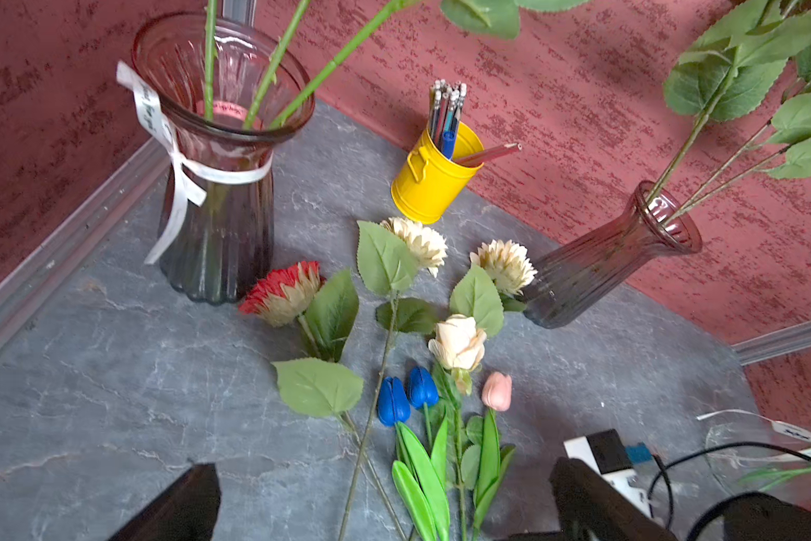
Side of the pink tulip near (496,390) the gripper is on (as seen in the image): left
The gripper is, relative to the red sunflower near (282,291) in this image, on the right.
Toward the pink tulip near (496,390), the red sunflower near (282,291) must move in the image in this vertical direction: down.
